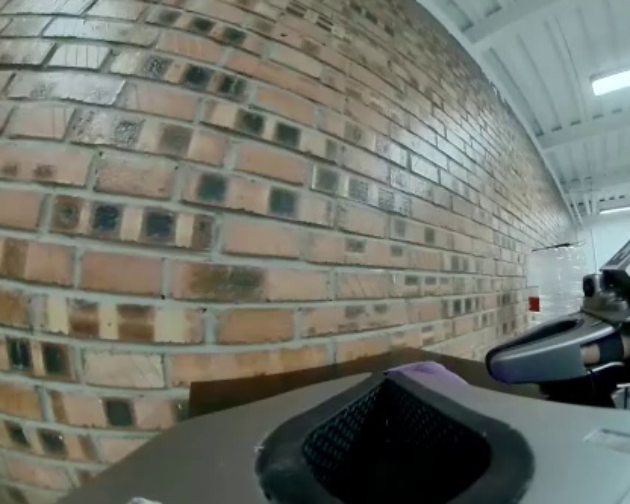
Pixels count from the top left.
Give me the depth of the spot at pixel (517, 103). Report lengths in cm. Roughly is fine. Somewhere near 141 cm.
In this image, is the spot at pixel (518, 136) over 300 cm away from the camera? no
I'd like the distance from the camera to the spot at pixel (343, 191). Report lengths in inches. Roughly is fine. 16 in, roughly.
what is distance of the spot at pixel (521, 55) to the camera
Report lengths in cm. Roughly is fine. Looks like 95 cm.
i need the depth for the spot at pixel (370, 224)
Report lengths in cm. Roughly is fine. 43 cm or so.
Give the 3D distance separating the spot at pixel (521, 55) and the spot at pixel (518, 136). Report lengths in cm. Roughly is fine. Estimated: 80 cm.
